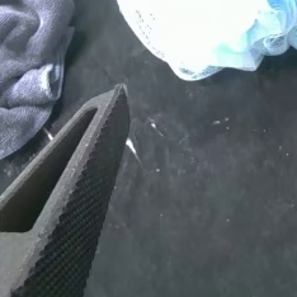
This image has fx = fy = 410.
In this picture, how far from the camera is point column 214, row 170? 9.0 in
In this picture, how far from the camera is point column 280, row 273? 7.5 in
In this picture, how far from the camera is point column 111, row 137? 4.6 in
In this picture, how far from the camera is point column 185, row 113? 9.9 in
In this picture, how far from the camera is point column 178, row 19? 8.2 in
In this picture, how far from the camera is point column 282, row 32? 7.7 in
